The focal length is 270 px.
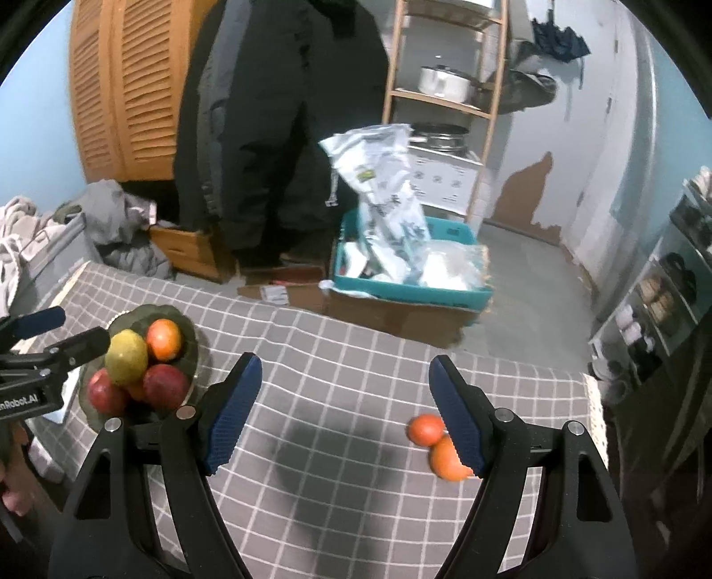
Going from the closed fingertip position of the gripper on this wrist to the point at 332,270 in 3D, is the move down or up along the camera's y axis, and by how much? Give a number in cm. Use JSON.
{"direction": "up", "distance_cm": 7.7}

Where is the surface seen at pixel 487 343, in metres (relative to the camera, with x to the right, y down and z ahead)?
(0.517, 0.200, 0.883)

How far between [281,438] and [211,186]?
23.08 inches

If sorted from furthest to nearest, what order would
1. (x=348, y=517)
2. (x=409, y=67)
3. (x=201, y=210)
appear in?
(x=409, y=67)
(x=201, y=210)
(x=348, y=517)

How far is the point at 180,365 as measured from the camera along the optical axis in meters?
0.363

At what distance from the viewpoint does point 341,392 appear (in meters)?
0.358

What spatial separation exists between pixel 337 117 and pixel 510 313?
98.2 centimetres

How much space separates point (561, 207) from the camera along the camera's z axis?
1.302m

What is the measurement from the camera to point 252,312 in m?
0.425

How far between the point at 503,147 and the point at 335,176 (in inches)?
31.07

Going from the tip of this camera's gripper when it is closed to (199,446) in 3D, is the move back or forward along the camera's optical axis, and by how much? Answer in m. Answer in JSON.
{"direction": "back", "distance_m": 0.069}

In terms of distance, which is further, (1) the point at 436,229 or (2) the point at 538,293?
(2) the point at 538,293

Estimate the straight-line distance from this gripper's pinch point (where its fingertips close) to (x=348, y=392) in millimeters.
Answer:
254

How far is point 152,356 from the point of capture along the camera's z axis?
13.09 inches

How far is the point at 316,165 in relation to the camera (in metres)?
0.574

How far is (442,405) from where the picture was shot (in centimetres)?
9.3

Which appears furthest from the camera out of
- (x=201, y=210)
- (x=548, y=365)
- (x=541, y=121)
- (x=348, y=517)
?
(x=541, y=121)

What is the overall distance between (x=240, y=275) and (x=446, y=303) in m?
0.783

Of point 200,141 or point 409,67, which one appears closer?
point 200,141

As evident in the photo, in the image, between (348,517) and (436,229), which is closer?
(348,517)

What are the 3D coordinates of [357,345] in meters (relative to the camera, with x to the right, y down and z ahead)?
(0.019, 0.085, 0.402)

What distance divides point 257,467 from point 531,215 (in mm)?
1866

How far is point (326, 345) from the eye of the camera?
1.315 feet

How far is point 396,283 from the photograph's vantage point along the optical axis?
1.784 ft

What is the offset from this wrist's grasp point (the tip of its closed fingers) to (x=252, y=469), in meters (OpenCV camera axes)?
(-0.109, 0.177, 0.131)

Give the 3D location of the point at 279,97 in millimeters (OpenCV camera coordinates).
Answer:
(-135, -393, 457)

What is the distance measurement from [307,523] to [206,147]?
0.724 meters
